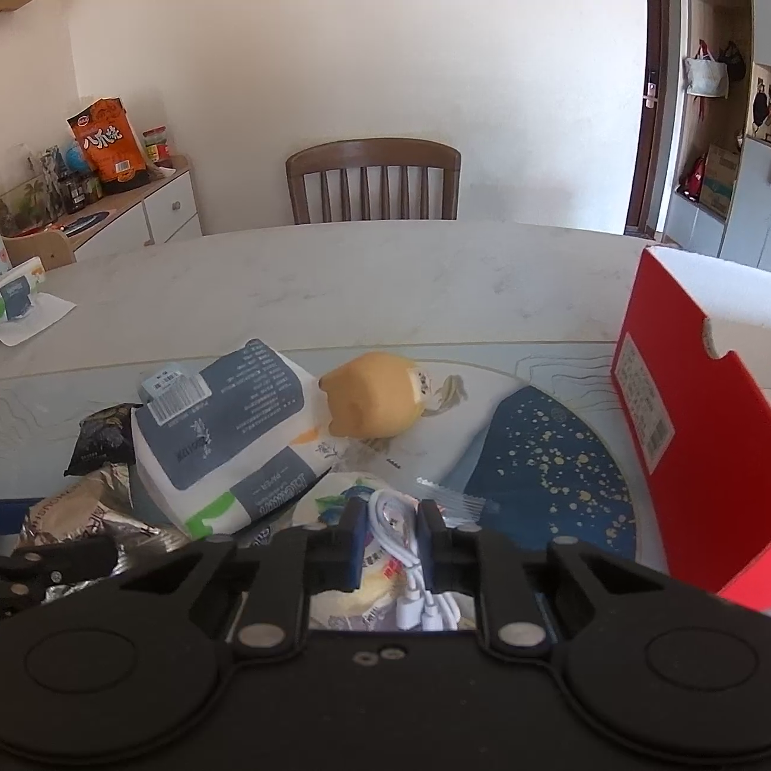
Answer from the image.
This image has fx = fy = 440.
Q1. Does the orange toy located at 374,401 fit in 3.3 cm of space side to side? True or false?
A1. False.

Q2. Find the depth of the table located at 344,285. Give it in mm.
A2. About 429 mm.

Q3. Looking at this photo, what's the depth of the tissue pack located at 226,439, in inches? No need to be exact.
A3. About 8 in.

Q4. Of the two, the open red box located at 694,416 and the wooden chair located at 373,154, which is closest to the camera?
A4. The open red box.

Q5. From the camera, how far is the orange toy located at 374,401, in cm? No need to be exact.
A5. About 23 cm.

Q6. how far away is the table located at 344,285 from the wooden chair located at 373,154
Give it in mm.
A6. About 790 mm.

